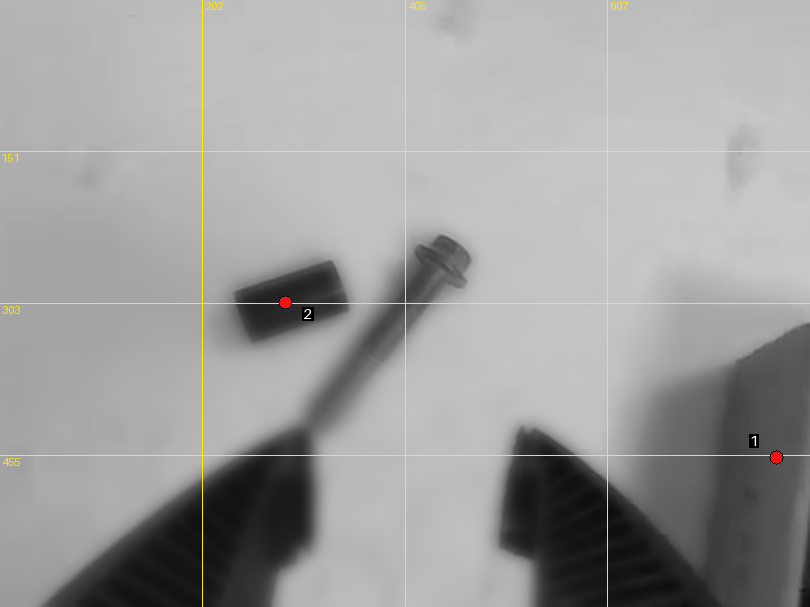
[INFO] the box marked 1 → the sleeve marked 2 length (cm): 15
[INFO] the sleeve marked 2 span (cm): 3
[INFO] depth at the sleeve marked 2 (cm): 27
